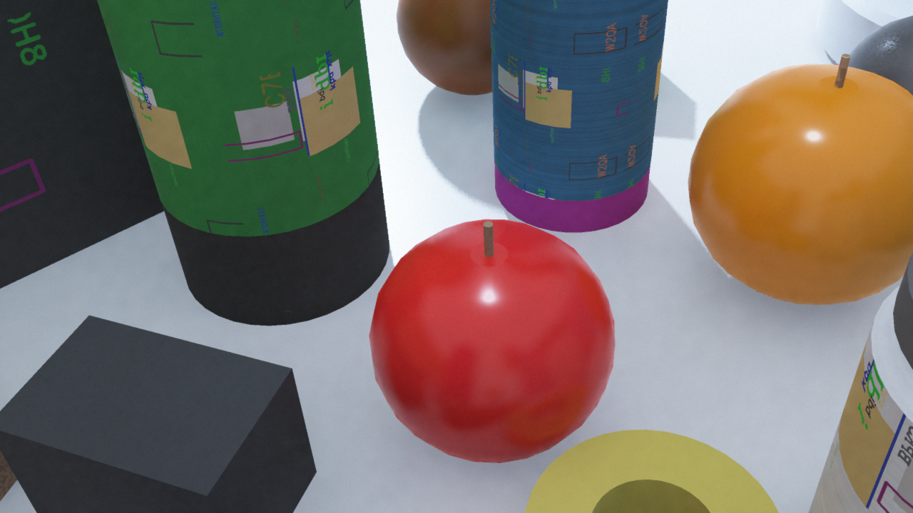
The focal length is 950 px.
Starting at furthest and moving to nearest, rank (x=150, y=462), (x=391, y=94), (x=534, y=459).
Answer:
(x=391, y=94) → (x=534, y=459) → (x=150, y=462)

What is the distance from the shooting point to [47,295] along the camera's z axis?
13.53 inches

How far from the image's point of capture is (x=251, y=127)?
274mm

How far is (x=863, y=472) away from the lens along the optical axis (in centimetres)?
20.0

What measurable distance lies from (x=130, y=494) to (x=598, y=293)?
0.430ft

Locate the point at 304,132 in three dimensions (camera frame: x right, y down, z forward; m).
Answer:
(-0.045, -0.037, 0.282)

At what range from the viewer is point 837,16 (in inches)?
16.75

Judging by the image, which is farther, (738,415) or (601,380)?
(738,415)

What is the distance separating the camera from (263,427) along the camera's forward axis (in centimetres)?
24.1

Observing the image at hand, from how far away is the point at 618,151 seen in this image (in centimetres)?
33.6

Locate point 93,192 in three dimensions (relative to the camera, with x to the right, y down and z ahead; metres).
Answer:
(-0.135, -0.024, 0.352)

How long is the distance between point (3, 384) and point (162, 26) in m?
0.137

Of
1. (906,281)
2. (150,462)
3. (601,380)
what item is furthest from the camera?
(601,380)

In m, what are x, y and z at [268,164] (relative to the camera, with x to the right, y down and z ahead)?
(-0.056, -0.028, 0.283)

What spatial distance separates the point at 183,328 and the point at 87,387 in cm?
8.0

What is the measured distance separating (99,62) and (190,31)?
0.093m

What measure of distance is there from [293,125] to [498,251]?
75mm

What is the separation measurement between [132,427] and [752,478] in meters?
0.159

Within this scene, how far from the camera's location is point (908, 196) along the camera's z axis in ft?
0.901

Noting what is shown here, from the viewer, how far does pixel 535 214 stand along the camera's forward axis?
35.6 cm

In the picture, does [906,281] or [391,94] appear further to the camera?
[391,94]

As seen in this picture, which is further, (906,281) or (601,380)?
(601,380)

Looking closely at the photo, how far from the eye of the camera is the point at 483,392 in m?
0.239
